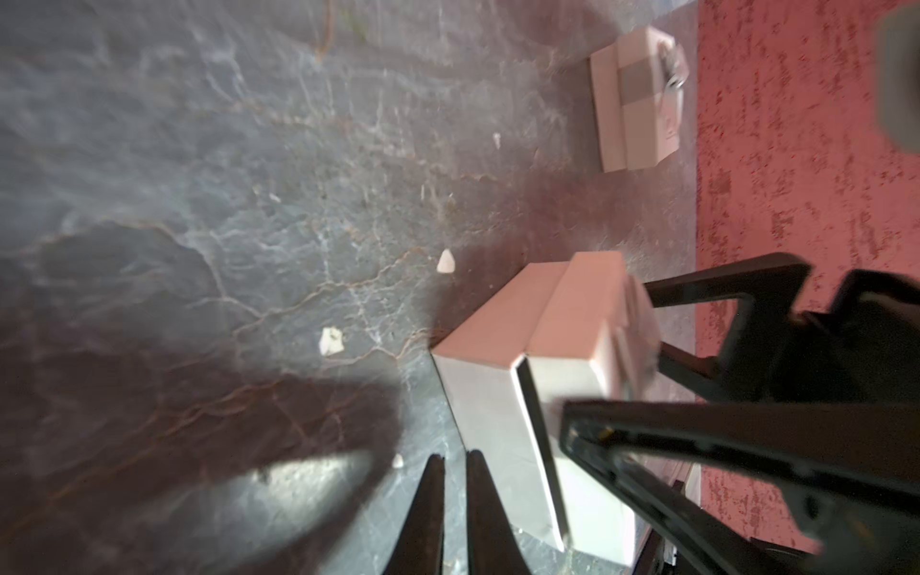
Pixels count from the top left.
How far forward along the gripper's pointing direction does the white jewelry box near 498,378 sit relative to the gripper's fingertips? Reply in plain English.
To be level with the white jewelry box near 498,378, the gripper must still advance 1.0 centimetres.
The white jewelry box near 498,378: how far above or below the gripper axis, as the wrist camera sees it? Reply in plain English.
Looking through the wrist camera, the vertical separation between the gripper's forward line and the white jewelry box near 498,378 is 2.3 centimetres up.
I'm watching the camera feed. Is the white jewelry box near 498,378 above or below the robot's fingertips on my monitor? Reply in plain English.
In the photo, the white jewelry box near 498,378 is above the robot's fingertips.
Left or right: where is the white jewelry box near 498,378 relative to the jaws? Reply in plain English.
From the hand's current position, the white jewelry box near 498,378 is to the right.
